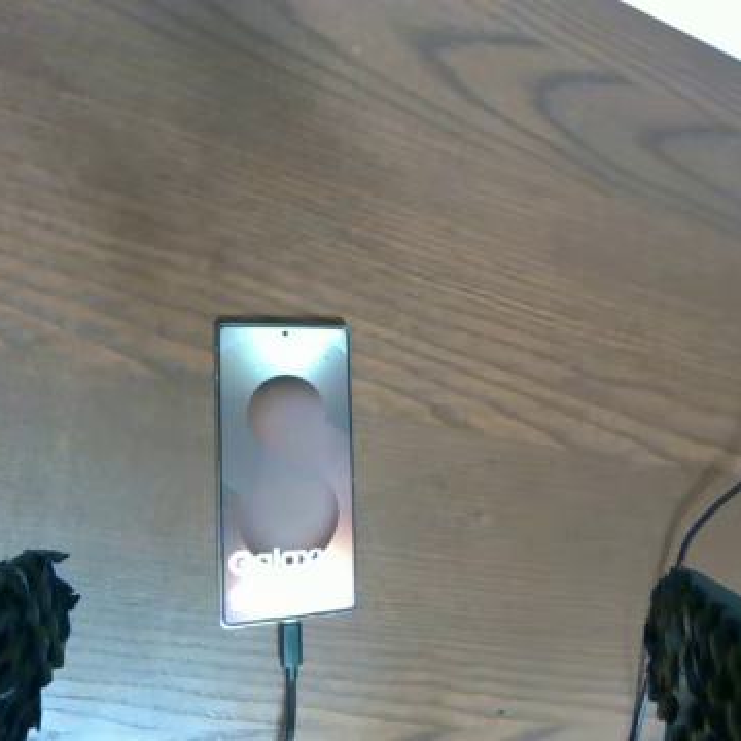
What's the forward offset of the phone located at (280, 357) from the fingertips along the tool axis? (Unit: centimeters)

about 27.0 cm

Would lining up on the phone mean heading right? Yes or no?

no

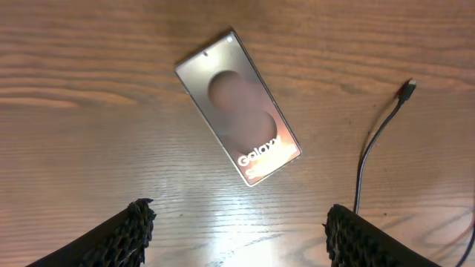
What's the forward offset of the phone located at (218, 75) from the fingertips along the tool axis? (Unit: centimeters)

about 19.4 cm

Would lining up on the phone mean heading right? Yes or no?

no

